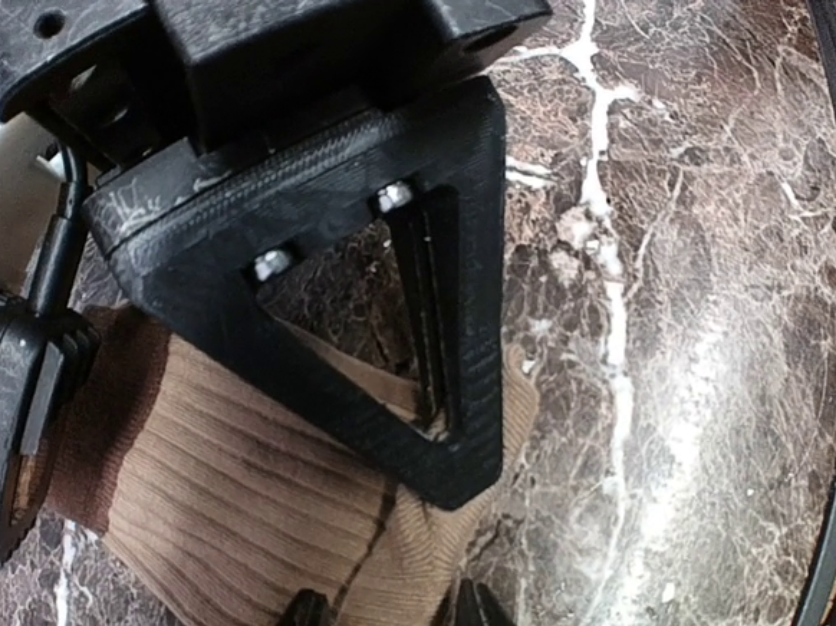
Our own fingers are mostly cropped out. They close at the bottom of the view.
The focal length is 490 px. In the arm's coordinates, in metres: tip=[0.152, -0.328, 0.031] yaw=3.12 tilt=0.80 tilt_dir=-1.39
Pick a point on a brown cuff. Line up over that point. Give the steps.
Brown cuff: pixel (98, 430)
Where the gripper would land: (406, 596)
Error right in the image ≈ -0.100 m
Error up in the image ≈ 0.043 m
Image right, in the arm's axes = (cos(yaw), sin(yaw)) = (cos(3.12), sin(3.12)) = (-1.000, 0.022)
Image up, in the arm's axes = (-sin(yaw), cos(yaw)) = (-0.022, -1.000)
Move = error right × image right + error up × image up = -0.100 × (-1.000, 0.022) + 0.043 × (-0.022, -1.000) = (0.099, -0.045) m
Goal = tip + move = (0.152, -0.328) + (0.099, -0.045) = (0.251, -0.373) m
Distance to move = √(0.099² + (-0.045)²) = 0.109 m
Lined up before the move (within 0.02 m)? 0.109 ≥ 0.02, so no
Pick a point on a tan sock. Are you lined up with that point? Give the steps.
Tan sock: pixel (236, 508)
Where the gripper would land: (406, 596)
Error right in the image ≈ -0.048 m
Error up in the image ≈ 0.022 m
Image right, in the arm's axes = (cos(yaw), sin(yaw)) = (cos(3.12), sin(3.12)) = (-1.000, 0.022)
Image up, in the arm's axes = (-sin(yaw), cos(yaw)) = (-0.022, -1.000)
Move = error right × image right + error up × image up = -0.048 × (-1.000, 0.022) + 0.022 × (-0.022, -1.000) = (0.048, -0.023) m
Goal = tip + move = (0.152, -0.328) + (0.048, -0.023) = (0.200, -0.351) m
Distance to move = √(0.048² + (-0.023)²) = 0.053 m
Lined up (within 0.02 m)? 0.053 ≥ 0.02, so no
